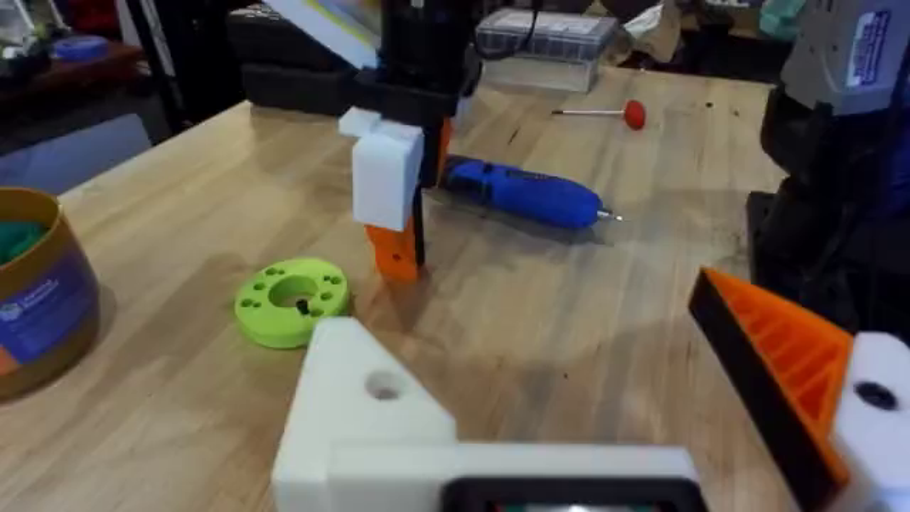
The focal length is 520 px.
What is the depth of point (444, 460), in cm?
10.2
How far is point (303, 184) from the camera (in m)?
0.582
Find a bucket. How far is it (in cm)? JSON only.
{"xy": [36, 300], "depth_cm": 32.9}
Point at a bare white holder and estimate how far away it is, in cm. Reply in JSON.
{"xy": [377, 414], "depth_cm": 12.3}
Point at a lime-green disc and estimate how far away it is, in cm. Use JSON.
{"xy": [292, 302], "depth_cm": 42.1}
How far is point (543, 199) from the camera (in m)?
0.486
